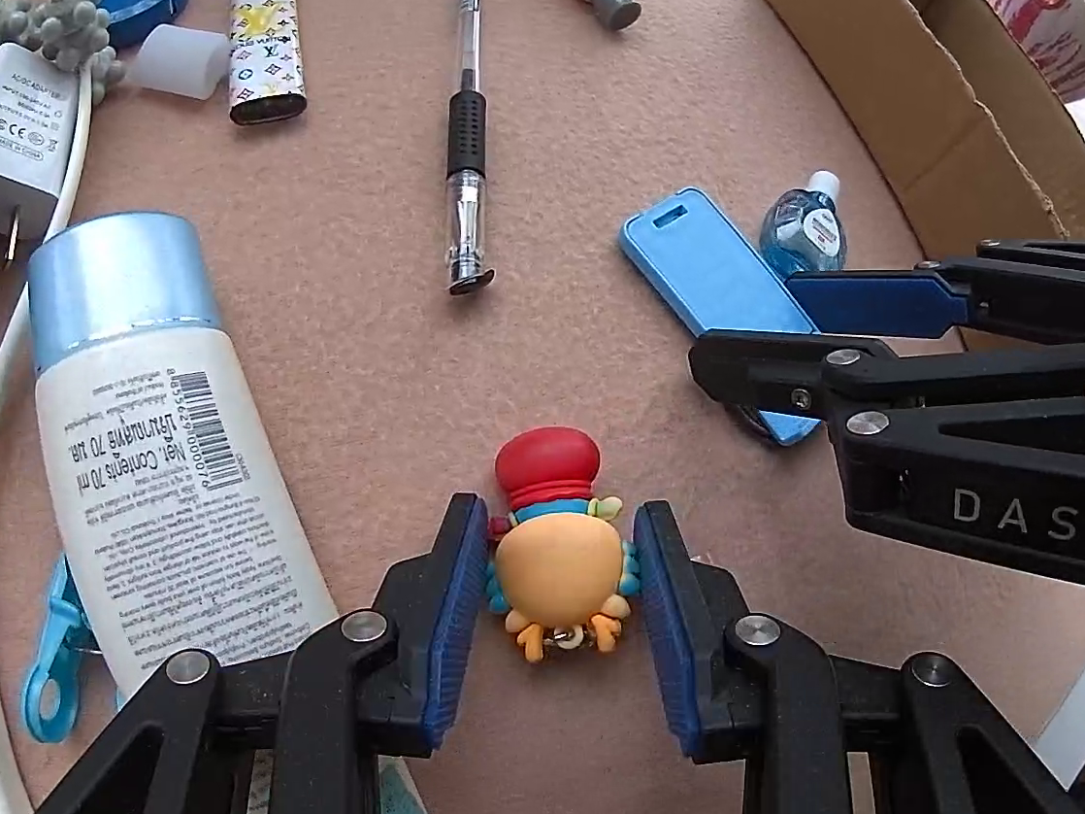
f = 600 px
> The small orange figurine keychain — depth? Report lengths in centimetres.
10.8cm.
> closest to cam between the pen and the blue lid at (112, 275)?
The blue lid.
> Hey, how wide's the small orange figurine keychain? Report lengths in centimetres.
2.4cm.
